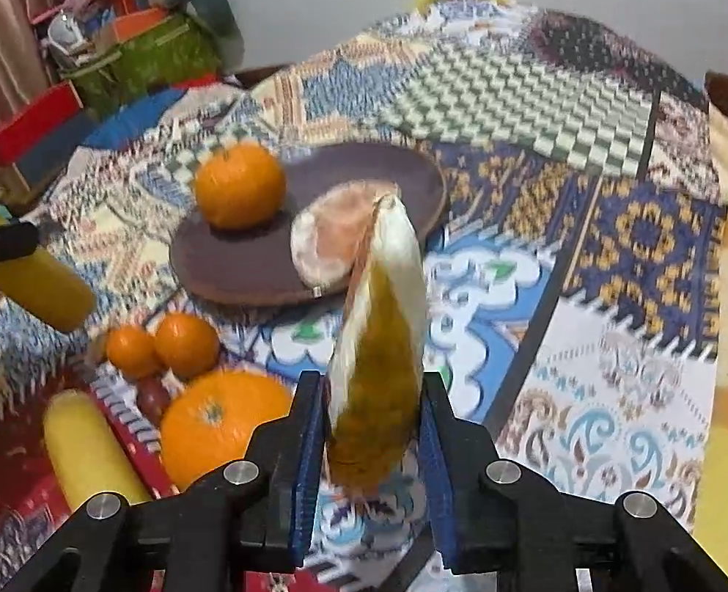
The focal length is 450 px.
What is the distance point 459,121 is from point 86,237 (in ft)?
1.148

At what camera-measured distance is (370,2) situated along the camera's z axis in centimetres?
127.9

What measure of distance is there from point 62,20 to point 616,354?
2.129 metres

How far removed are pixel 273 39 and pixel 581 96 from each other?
147.3cm

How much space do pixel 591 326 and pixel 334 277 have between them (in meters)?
0.131

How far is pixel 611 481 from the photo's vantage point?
156mm

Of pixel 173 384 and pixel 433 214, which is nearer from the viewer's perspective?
pixel 173 384

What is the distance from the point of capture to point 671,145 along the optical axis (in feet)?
1.027

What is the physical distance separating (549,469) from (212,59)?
186.9cm

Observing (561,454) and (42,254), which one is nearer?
(561,454)

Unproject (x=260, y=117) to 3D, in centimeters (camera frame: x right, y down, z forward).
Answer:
(-10.6, -18.1, 43.1)

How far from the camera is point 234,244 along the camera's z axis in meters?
0.301

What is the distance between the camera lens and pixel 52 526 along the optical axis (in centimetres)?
16.2

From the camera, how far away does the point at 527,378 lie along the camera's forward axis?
0.189 m

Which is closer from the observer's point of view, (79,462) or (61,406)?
(79,462)

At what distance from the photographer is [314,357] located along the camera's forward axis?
0.223 m

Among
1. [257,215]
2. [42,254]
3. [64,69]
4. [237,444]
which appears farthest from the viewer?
[64,69]

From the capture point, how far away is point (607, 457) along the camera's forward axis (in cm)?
16.3

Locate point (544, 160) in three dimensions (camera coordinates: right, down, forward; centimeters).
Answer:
(14.1, -10.5, 32.5)

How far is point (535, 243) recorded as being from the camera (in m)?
0.248

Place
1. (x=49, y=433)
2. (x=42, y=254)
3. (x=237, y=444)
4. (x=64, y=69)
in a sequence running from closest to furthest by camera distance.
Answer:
(x=237, y=444)
(x=49, y=433)
(x=42, y=254)
(x=64, y=69)

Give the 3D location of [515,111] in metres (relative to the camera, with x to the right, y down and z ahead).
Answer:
(0.143, -0.172, 0.385)

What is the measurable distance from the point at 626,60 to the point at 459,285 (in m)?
0.430
